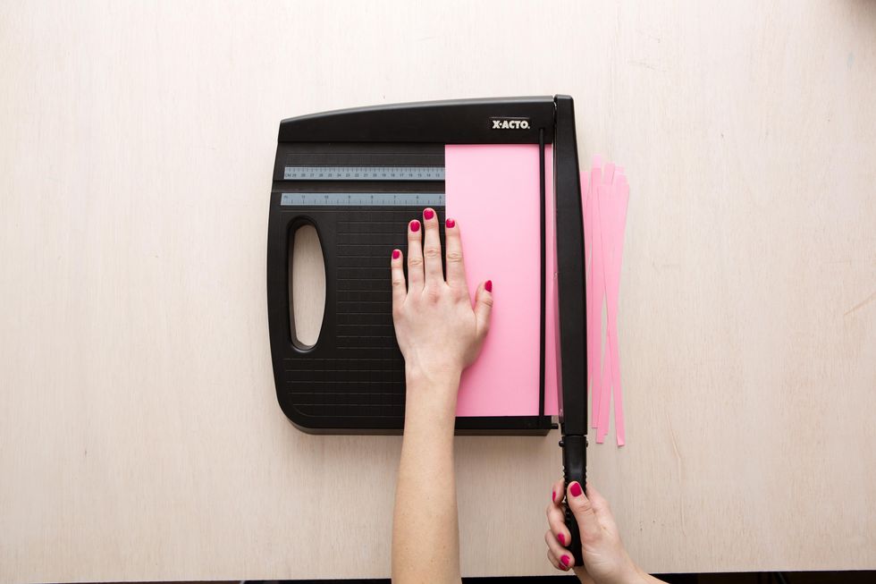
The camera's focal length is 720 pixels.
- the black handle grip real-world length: 124 mm
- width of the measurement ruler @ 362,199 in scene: 13 mm
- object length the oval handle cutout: 137 mm
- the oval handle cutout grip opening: 39 mm
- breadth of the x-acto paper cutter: 324 mm
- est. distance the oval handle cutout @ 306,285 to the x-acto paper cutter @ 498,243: 211 mm
